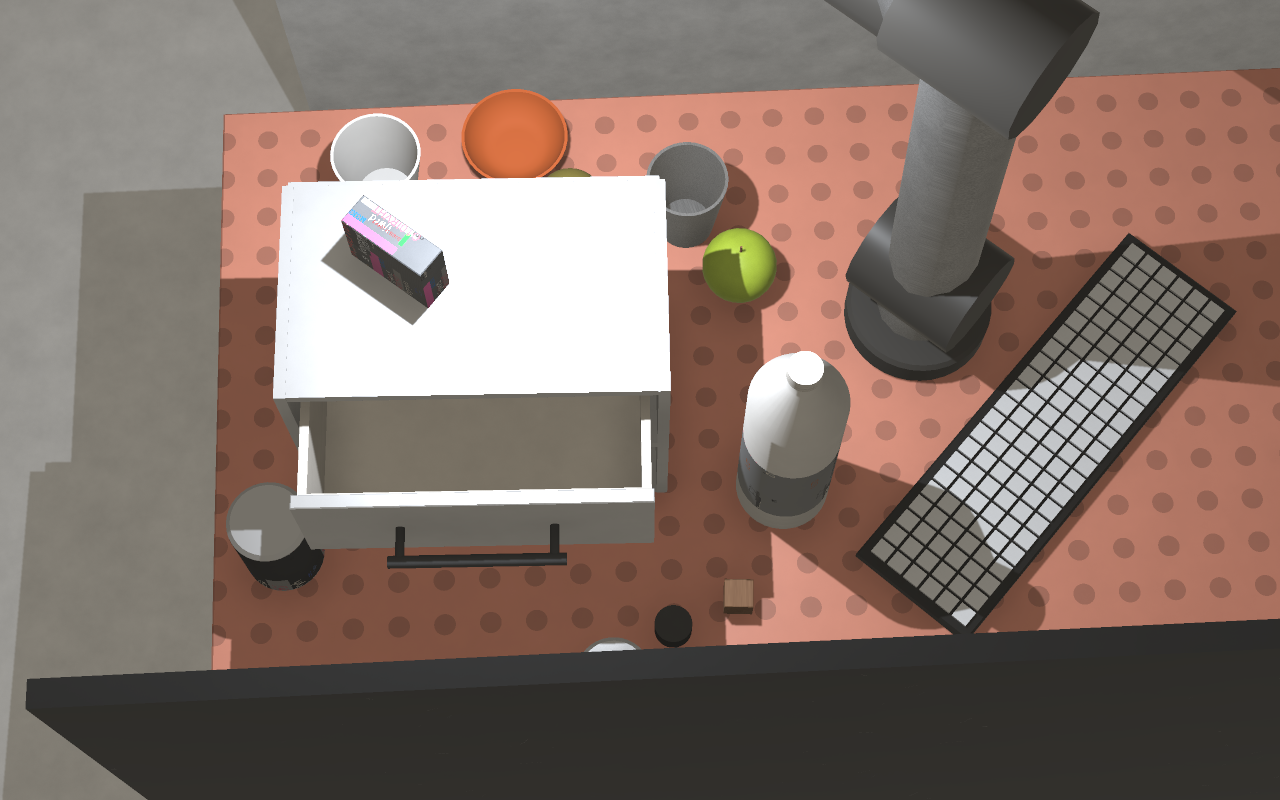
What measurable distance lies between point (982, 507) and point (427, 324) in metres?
0.570

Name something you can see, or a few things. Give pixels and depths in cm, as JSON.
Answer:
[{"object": "box", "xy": [396, 251], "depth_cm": 170.5}, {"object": "bottle", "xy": [791, 439], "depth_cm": 175.8}]

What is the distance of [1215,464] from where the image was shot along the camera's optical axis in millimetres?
2005

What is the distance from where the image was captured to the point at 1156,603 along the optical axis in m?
1.958

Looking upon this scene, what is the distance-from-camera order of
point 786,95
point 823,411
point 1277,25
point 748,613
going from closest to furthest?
point 823,411
point 748,613
point 786,95
point 1277,25

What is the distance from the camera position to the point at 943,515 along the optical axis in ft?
6.463

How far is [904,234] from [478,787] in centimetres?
59.3

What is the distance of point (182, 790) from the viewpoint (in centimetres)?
166.9

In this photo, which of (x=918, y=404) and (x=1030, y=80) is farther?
(x=918, y=404)

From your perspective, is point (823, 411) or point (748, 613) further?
point (748, 613)

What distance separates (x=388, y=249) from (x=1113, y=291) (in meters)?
0.754

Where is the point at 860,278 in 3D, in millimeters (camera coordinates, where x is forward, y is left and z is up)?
(1941, -205, 113)

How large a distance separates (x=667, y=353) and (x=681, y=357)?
29.7 cm

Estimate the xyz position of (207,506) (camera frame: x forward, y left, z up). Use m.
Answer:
(2.876, 0.594, -0.146)

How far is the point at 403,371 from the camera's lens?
1.743 meters

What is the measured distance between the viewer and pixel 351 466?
185.1 cm

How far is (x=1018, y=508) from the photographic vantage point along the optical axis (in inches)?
77.65

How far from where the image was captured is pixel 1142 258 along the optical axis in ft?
6.772
